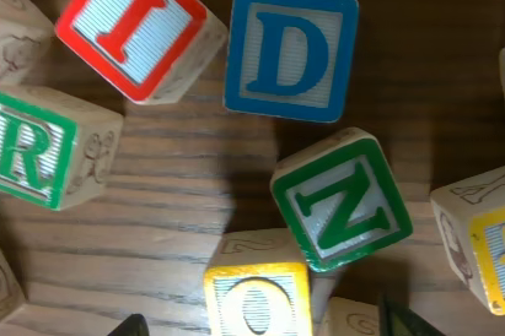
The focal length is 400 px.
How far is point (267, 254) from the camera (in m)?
0.116
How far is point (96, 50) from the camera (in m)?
0.101
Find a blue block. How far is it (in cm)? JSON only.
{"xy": [294, 27], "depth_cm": 9.5}
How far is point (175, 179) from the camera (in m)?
0.139
